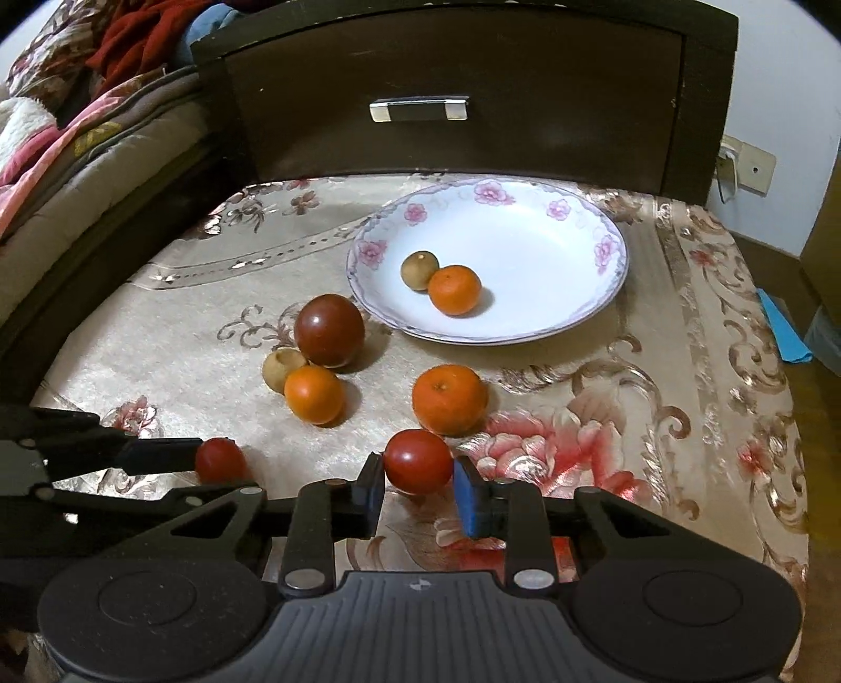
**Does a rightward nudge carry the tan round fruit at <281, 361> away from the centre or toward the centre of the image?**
toward the centre

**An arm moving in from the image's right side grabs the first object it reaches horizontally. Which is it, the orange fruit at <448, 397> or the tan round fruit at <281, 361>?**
the orange fruit

